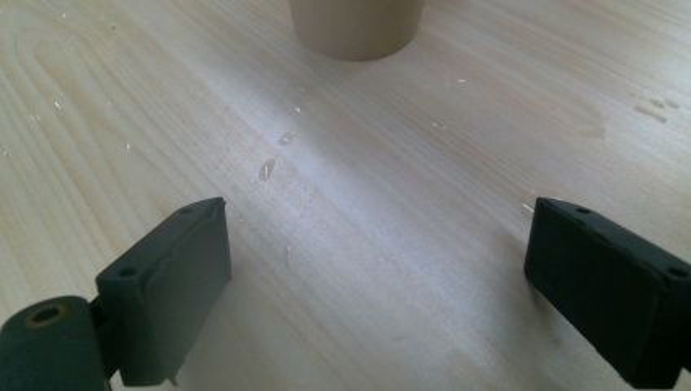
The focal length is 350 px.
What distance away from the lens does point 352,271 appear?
4.04 inches

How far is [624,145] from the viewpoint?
123mm

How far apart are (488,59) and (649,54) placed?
6.7 centimetres

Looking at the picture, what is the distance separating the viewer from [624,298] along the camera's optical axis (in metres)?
0.063

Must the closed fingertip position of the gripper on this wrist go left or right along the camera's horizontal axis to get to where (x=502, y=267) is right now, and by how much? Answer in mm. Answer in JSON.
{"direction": "right", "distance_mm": 37}

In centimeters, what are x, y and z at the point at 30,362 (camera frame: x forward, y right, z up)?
(4.6, -4.1, -2.2)

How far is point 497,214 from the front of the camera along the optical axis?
0.111 metres

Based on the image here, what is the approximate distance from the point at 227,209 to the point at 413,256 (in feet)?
0.195

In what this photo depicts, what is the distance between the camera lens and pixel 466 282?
0.332ft

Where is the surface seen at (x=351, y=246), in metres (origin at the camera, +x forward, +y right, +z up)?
(0.106, 0.002, -0.015)

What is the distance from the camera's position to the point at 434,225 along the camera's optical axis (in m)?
0.109

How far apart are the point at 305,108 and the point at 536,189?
8.4 centimetres

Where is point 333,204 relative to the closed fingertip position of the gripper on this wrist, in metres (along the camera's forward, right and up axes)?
(0.000, -0.012, 0.006)

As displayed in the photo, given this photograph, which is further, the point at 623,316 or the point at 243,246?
the point at 243,246

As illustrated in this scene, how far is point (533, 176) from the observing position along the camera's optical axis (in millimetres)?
117

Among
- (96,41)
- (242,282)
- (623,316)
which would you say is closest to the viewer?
(623,316)

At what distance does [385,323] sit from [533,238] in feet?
0.144

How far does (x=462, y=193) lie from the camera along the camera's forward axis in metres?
0.114

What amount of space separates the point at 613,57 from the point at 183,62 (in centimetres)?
17.4

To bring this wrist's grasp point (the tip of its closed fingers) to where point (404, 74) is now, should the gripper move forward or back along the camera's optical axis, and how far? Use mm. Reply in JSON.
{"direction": "forward", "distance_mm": 26}

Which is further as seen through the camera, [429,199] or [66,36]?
[66,36]

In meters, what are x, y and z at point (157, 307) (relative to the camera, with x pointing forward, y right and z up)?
(0.061, -0.032, -0.019)

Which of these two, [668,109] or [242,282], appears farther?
[668,109]

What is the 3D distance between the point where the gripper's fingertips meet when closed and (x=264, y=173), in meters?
0.039

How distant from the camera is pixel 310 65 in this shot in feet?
0.461

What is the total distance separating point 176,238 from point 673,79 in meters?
0.183

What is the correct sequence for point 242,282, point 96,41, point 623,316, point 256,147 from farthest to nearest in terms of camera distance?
point 96,41 > point 256,147 > point 242,282 > point 623,316
